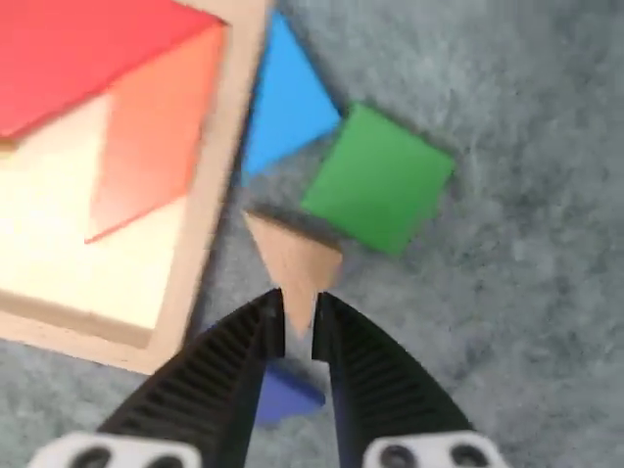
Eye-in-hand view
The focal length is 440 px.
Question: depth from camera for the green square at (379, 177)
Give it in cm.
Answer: Estimated at 13.3 centimeters.

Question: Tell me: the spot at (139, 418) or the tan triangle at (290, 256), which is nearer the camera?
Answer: The spot at (139, 418), I think.

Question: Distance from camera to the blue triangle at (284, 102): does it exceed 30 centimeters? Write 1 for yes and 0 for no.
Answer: 0

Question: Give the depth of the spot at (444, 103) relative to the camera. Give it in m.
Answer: 0.136 meters or so.

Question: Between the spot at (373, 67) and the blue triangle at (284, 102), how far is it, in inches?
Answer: My estimate is 1.2 inches.

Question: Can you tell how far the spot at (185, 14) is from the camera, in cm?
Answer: 11.8 centimeters.

